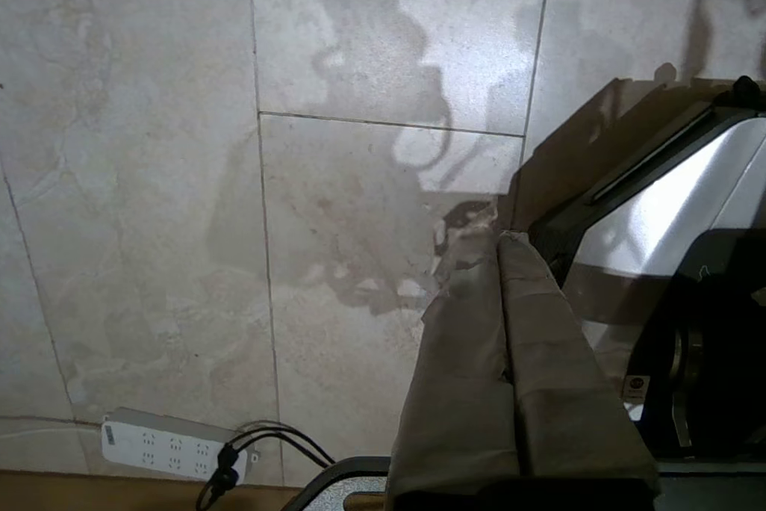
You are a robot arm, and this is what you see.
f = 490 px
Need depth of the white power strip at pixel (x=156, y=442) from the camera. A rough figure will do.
782 mm

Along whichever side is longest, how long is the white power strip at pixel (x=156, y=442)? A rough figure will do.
190 mm

